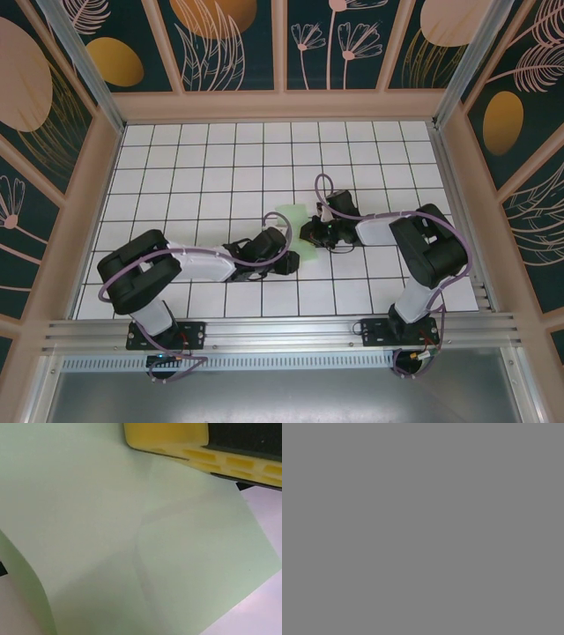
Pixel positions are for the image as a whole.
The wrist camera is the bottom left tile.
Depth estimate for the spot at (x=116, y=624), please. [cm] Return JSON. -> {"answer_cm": 9.8}
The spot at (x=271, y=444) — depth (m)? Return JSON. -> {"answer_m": 0.069}
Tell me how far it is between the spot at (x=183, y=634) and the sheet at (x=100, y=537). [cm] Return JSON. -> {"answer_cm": 4.8}
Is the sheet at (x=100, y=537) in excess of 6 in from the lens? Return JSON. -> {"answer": false}
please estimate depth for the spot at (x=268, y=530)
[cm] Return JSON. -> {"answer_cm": 13.8}
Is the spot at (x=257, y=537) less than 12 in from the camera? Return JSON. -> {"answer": true}
